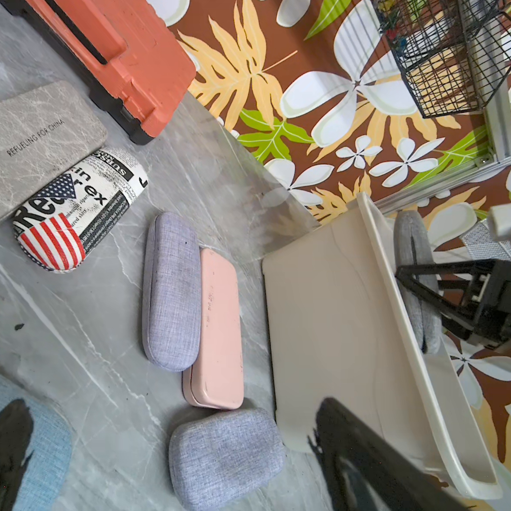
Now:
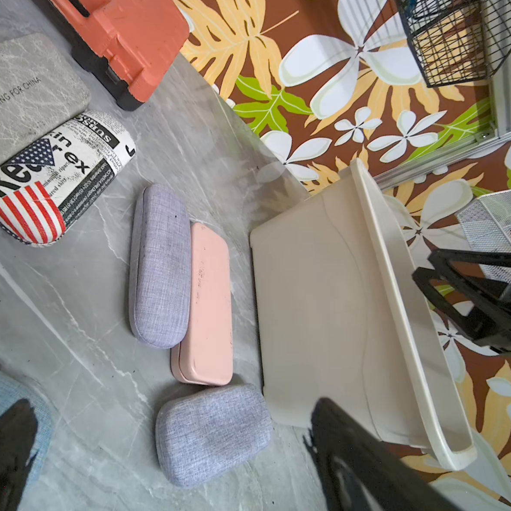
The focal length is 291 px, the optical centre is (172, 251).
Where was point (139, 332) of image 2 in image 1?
[153, 355]
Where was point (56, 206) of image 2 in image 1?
[77, 235]
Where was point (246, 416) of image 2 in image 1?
[258, 440]
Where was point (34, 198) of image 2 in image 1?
[58, 228]
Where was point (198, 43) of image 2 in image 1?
[203, 81]
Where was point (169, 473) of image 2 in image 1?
[183, 498]
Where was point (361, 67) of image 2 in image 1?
[359, 99]
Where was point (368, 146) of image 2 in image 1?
[370, 172]
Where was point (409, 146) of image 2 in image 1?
[411, 171]
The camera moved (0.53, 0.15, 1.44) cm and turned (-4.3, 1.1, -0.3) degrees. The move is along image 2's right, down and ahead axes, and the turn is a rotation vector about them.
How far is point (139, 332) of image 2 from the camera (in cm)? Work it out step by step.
In image 1: (153, 355)
Lens distortion: small, but non-square pixels can throw off triangulation
Estimated depth: about 24.8 cm
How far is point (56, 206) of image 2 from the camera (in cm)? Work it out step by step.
In image 1: (77, 235)
Lens distortion: small
Without the rotation = (77, 235) rotated by (4.3, -1.1, 0.3) degrees = (70, 212)
Disparity in x = 70 - 56 = 14 px
Pixels from centre = 70 - 172 = -102 px
Depth = (focal length * move right - pixels from centre * move ahead) / disparity = (291 * 0.53 - (-102) * 1.44) / 14 = (154.23 - (-146.88)) / 14 = 301.11 / 14 = 21.5 cm
